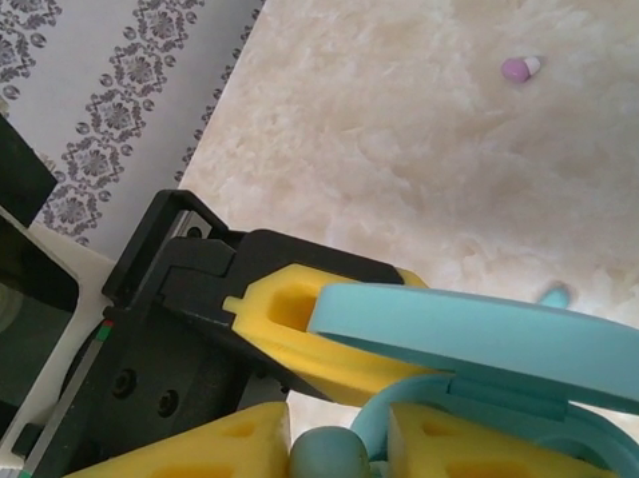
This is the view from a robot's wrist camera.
Operator: If x-coordinates increased from the right edge toward the left edge, would the light-blue earbud @ column 334, row 475 have a lower x-coordinate than the open lid @ column 511, row 345?
Robot: No
Operator: After a left-right mirror of this image, would the open lid @ column 511, row 345 sit in the right or left half?
Robot: Left
